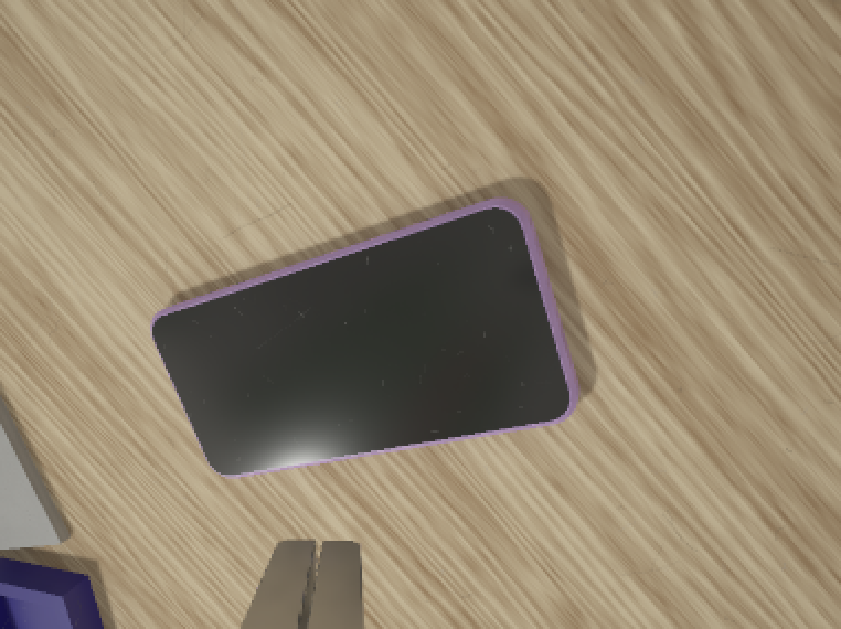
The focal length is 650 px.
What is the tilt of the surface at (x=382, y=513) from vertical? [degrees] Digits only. 90
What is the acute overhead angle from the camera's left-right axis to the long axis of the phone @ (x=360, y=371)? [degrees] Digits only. 19
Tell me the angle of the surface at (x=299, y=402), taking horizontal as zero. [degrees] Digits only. 0
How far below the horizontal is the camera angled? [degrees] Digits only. 66
